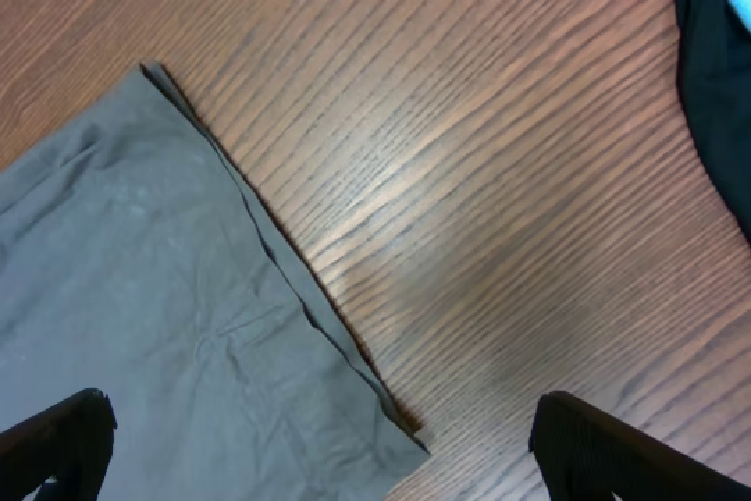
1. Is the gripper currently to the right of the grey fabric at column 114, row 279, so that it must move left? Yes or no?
yes
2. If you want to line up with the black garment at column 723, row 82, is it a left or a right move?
right
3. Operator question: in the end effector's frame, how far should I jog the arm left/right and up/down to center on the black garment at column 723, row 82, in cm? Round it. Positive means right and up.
(19, 5)
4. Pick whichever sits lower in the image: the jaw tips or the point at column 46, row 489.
the point at column 46, row 489
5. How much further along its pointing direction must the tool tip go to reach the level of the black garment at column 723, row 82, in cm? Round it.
15
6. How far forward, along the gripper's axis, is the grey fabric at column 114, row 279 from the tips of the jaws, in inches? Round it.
8
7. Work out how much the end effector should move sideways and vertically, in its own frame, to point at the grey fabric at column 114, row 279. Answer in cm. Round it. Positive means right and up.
(-14, -7)
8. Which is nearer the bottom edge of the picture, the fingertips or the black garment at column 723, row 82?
the fingertips
